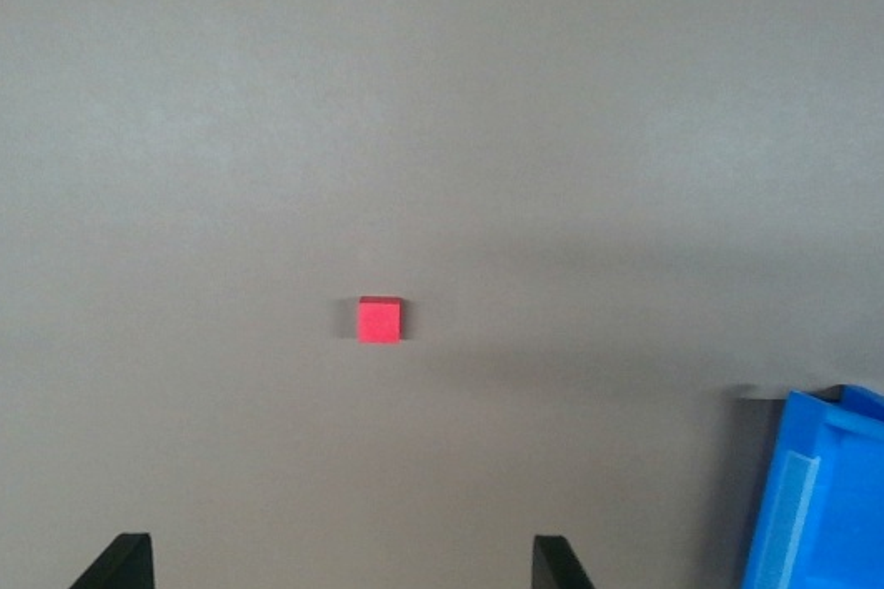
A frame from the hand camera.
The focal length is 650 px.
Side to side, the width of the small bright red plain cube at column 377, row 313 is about 1.4 inches.
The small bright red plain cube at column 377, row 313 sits 21.6 inches from the camera.
